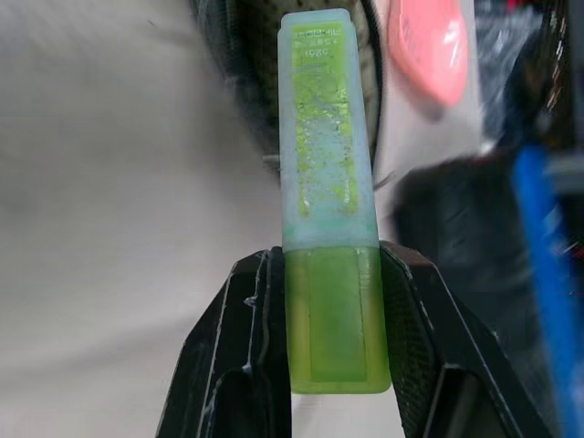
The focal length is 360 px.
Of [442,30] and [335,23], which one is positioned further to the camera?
[442,30]

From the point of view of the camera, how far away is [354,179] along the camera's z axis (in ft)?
0.300

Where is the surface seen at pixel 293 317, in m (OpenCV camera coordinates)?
(0.001, 0.022, 0.083)

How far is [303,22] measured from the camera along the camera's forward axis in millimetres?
109

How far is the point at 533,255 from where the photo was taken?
30.2 centimetres

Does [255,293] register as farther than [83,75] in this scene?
No

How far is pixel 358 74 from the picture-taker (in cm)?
10.5

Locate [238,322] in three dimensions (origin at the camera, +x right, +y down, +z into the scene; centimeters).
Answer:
(-0.9, 1.8, 6.5)

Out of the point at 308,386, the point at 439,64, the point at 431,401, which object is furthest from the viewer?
the point at 439,64

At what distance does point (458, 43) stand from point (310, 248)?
0.454 m

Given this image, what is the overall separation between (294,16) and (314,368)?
10.0 centimetres

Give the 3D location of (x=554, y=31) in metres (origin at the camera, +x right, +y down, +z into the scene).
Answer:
(0.652, -0.460, 0.870)

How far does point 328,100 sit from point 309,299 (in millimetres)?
54

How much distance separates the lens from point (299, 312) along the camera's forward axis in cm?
8.3

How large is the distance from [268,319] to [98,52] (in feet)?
0.642

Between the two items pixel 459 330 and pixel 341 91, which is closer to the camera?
pixel 459 330

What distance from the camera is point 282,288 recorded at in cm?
7.6

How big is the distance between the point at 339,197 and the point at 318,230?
0.010 metres

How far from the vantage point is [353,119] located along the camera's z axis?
0.320 feet

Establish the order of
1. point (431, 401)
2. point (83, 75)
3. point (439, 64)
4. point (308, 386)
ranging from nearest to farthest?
point (431, 401), point (308, 386), point (83, 75), point (439, 64)

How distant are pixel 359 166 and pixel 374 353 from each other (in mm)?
45

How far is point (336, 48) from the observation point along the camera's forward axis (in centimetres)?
10.5

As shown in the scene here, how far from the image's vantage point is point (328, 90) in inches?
3.96
